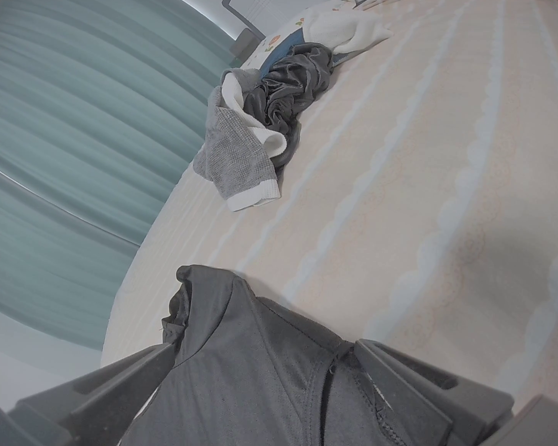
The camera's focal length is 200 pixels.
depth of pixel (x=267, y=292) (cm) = 18.1
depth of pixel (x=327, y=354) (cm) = 10.5
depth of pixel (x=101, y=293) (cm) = 135.0
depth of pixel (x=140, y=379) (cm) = 5.1
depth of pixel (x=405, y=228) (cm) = 12.6
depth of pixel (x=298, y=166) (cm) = 25.2
